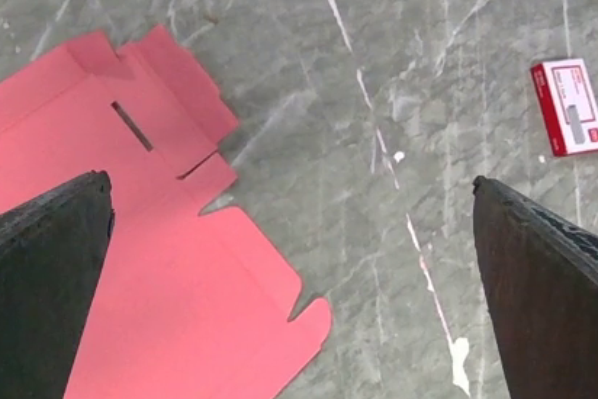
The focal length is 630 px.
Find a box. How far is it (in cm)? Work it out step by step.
Pixel: (562, 77)
Endpoints: (557, 61), (581, 152)
Size in pixels = sqrt((581 - 557)**2 + (152 - 61)**2) = 94 px
True size ~ 6.7 cm
Depth = focal length * true size / size in pixels = 630 * 6.7 / 94 = 44.9 cm
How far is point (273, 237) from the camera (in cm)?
37.1
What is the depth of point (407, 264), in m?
0.39
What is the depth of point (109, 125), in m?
0.35
